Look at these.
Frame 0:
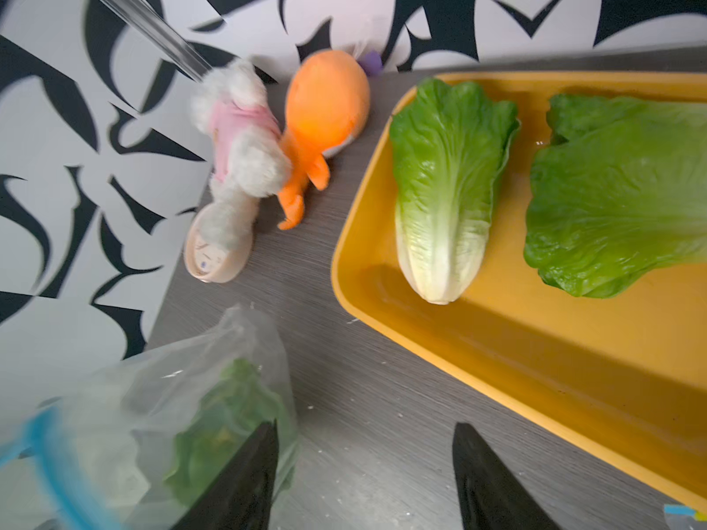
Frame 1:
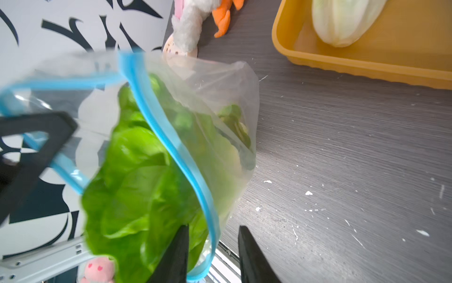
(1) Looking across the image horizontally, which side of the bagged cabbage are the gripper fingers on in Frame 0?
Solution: left
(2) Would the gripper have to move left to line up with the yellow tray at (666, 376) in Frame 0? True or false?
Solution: False
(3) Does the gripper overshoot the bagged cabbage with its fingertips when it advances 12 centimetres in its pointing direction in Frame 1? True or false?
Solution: False
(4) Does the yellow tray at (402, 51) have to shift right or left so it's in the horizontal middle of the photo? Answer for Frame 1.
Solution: left
